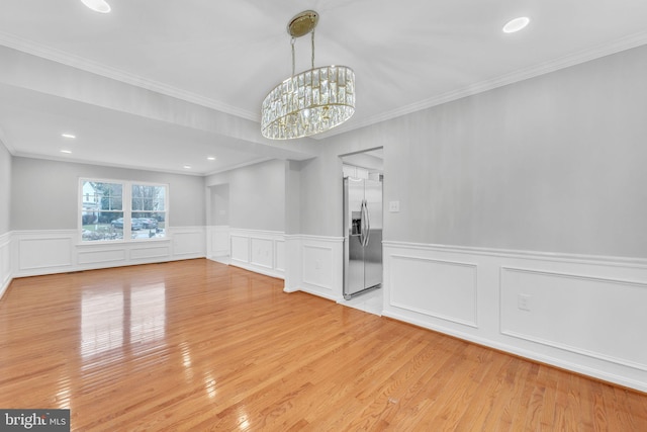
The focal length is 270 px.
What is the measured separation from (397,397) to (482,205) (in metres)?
1.93

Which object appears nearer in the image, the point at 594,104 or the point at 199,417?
the point at 199,417

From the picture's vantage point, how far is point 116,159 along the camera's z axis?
596 cm

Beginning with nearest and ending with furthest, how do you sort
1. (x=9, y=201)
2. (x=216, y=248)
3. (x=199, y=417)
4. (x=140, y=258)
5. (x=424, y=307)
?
(x=199, y=417) < (x=424, y=307) < (x=9, y=201) < (x=140, y=258) < (x=216, y=248)

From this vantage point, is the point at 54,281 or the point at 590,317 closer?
the point at 590,317

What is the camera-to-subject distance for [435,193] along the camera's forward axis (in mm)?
3041

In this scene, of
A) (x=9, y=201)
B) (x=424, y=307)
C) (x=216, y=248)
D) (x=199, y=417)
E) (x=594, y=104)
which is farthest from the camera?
(x=216, y=248)

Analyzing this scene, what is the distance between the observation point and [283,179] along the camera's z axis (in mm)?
5523

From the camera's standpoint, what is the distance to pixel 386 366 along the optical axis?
234cm

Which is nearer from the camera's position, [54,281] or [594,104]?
[594,104]

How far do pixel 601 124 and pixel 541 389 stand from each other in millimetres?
2120

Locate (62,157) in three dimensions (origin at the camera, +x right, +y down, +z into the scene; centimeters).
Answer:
(-564, -127, 581)

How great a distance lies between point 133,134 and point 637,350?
610cm

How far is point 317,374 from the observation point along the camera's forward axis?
2.23 m

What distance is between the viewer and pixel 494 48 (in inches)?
84.7

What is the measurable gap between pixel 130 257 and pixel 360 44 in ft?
24.5

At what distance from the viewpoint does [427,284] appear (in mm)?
3115

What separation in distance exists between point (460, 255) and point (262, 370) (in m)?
2.24

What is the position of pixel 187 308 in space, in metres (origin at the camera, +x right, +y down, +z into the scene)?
(-1.93, 1.31, 3.82)

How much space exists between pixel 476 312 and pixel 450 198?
1.20 metres

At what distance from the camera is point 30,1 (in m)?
1.63

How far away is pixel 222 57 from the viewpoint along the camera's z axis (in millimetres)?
2258

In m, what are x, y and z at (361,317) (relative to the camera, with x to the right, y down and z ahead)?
(0.49, 1.30, 3.47)
